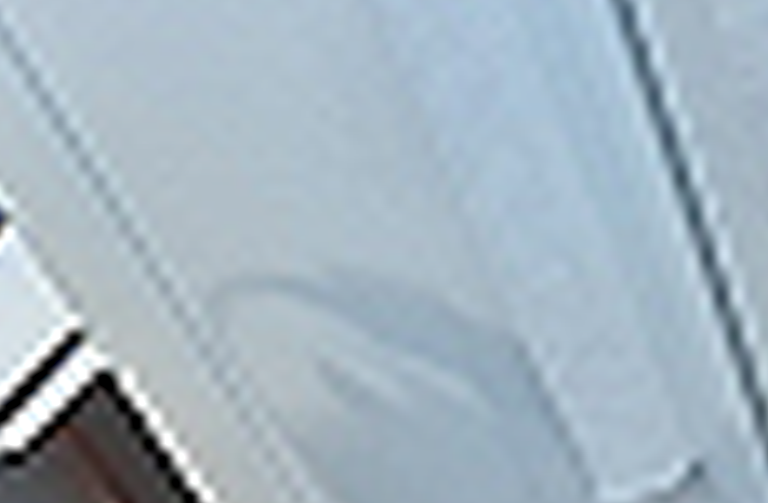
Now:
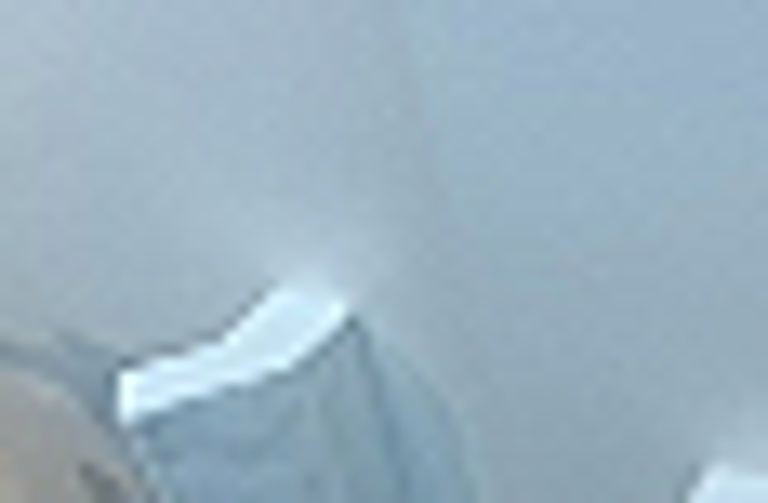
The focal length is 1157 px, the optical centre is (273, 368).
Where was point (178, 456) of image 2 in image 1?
out of view
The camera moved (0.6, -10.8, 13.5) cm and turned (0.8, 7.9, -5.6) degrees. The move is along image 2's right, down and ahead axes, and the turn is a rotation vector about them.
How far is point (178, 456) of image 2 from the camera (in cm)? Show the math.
Match in image 1: out of view, so can't triangulate
Depth by eye ≈ 14.7 cm
